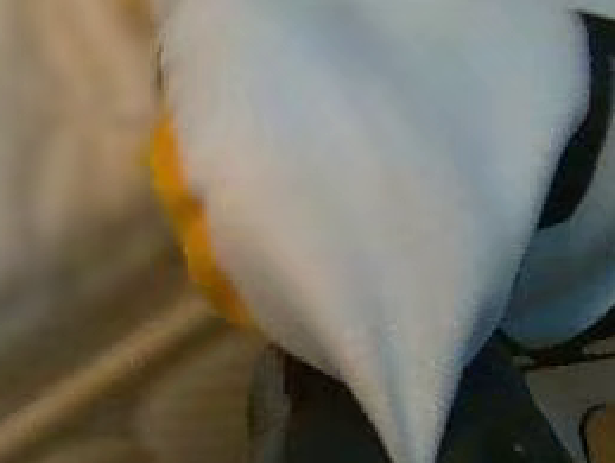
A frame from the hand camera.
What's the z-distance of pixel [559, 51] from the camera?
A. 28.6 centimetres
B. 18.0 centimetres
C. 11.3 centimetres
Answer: C
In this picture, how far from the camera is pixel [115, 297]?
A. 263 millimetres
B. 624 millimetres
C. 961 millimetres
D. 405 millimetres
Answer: A
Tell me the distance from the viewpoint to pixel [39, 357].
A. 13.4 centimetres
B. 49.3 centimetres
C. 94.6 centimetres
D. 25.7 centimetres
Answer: D
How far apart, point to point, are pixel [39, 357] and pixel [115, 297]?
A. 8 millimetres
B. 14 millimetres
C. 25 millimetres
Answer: C
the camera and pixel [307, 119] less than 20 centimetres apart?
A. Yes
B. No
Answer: A
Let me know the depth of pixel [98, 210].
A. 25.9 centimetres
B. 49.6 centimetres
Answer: A
